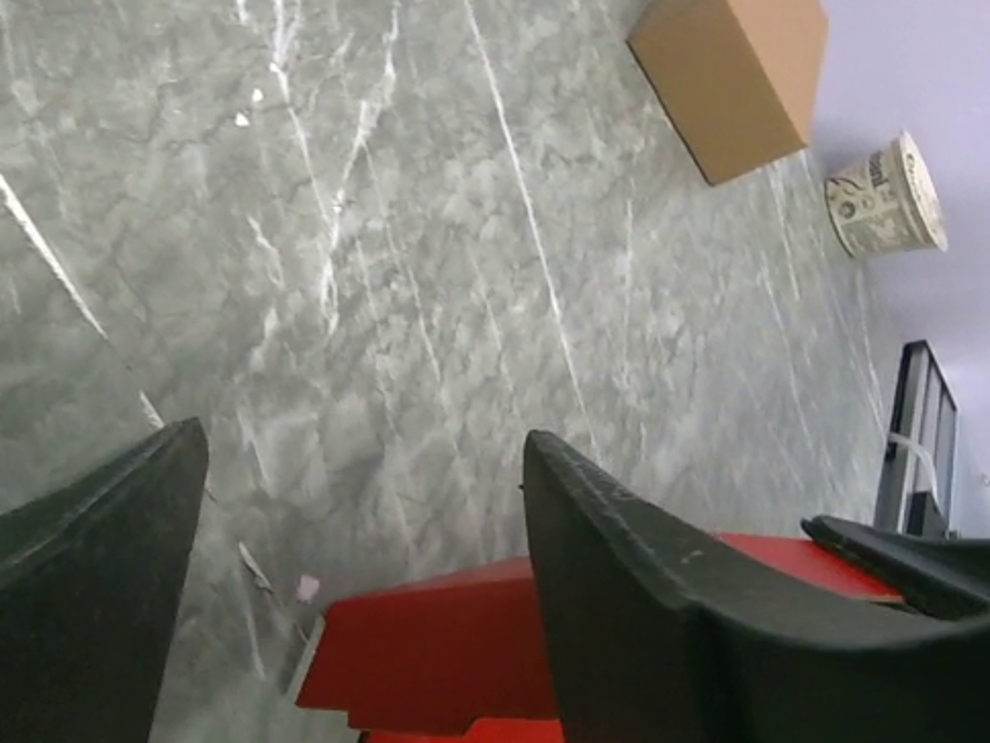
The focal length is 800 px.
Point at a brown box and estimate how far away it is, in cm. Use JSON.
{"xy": [729, 39], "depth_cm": 37.9}
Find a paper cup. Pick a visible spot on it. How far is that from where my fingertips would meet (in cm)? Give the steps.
Where the fingertips would meet: at (360, 446), depth ≈ 14.9 cm
Paper cup: at (882, 203), depth ≈ 56.2 cm
Forward = object depth - fingertip depth = 56.2 - 14.9 = 41.3 cm
Right of the fingertips ≈ 35.3 cm
Down from the fingertips ≈ -12.2 cm
Distance = √(forward² + right² + down²) = √(41.3² + 35.3² + (-12.2)²) = 55.7 cm
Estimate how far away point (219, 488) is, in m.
0.182
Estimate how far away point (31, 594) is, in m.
0.082
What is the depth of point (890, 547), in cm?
19.0
